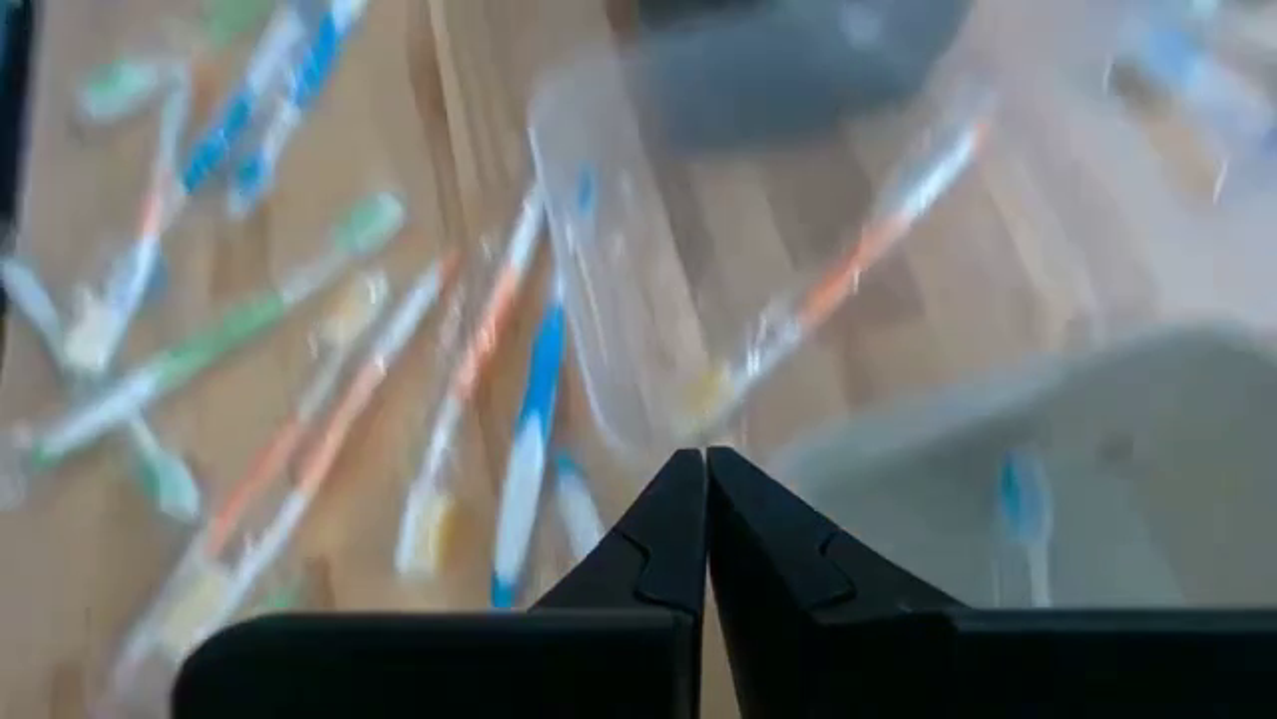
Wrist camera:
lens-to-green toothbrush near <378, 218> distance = 29.1 centimeters
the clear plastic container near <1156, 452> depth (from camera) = 22.1 centimeters
